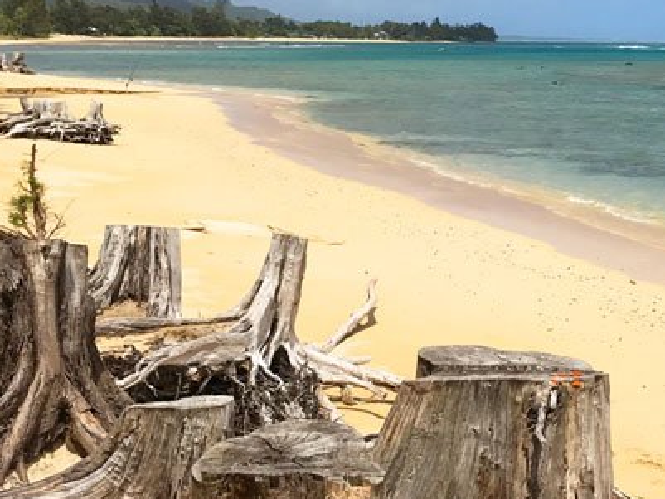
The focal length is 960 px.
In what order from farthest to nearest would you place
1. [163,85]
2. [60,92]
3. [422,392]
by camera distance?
[163,85]
[60,92]
[422,392]

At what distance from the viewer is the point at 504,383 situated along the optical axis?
2929 mm

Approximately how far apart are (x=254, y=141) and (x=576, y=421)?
23.1 metres

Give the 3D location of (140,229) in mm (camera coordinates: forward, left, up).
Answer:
(7427, 1427, 154)

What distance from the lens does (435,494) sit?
299cm

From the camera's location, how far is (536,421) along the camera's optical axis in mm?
2930

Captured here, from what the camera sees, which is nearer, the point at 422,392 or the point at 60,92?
the point at 422,392

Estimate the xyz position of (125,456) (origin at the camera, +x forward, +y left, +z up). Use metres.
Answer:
(4.32, 0.89, -0.89)

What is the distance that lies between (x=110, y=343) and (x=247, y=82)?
167 ft

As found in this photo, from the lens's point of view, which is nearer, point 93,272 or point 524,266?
point 93,272

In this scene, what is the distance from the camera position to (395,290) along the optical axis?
991 cm

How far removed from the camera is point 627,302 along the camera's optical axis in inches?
391

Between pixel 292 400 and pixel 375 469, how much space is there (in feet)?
10.3

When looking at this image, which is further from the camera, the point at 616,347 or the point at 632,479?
the point at 616,347

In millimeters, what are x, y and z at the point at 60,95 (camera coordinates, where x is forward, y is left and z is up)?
(34755, 9427, 5419)

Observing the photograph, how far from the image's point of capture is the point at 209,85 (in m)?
50.5

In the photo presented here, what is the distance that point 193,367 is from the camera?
5883mm

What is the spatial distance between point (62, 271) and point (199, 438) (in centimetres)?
159

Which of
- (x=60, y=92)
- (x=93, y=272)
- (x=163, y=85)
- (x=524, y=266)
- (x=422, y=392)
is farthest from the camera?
(x=163, y=85)

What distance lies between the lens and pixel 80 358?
5476mm

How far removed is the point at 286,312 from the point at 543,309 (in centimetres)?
392

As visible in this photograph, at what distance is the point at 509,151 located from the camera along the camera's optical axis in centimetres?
2576

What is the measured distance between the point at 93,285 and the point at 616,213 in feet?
37.6
